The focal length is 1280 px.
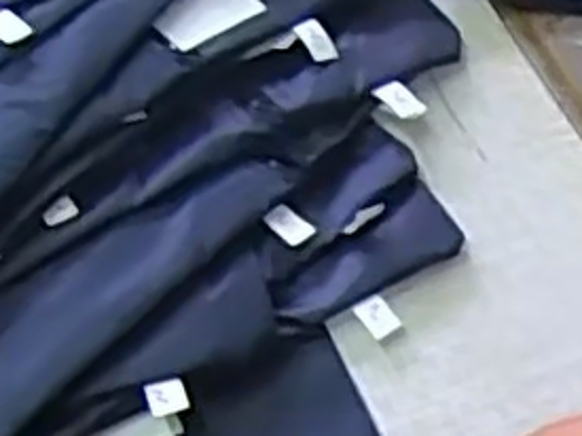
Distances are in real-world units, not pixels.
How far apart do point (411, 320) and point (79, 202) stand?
0.110 meters

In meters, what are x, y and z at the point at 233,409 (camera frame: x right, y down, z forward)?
(-0.017, 0.057, 0.386)

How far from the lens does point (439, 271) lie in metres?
0.415

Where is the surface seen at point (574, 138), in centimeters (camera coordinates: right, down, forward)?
(9.8, -2.8, 45.1)

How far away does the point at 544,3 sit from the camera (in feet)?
1.591

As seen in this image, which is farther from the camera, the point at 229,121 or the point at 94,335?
the point at 229,121

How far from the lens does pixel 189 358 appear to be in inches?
15.24

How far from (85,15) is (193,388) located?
131 millimetres

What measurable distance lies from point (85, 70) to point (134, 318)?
0.283ft

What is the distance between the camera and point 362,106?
43.9 cm

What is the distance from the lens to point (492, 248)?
42.3 cm

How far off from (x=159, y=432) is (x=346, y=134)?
12.2 cm

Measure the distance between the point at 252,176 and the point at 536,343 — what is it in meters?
0.102

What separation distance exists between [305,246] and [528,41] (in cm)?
13.0

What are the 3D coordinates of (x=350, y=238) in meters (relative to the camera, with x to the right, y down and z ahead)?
(0.019, 0.006, 0.415)

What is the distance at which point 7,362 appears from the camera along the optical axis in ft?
1.238

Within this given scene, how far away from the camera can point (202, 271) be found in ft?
1.302

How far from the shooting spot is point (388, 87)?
0.438m

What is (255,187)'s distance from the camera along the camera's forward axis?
41.2 cm
